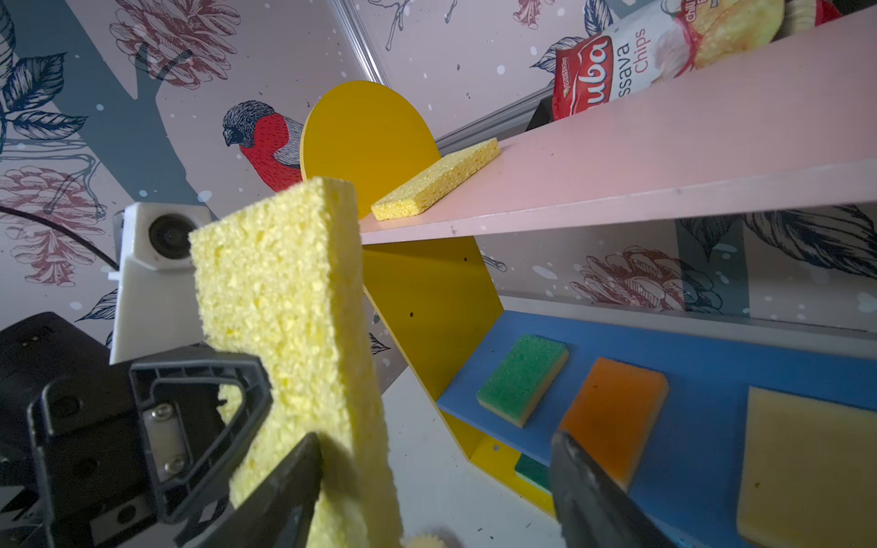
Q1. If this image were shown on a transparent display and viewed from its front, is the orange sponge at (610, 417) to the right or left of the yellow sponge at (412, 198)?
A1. Right.

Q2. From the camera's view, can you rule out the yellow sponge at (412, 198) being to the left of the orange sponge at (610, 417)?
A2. No.

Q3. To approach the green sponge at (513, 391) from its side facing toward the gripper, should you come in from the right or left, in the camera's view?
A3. Left.

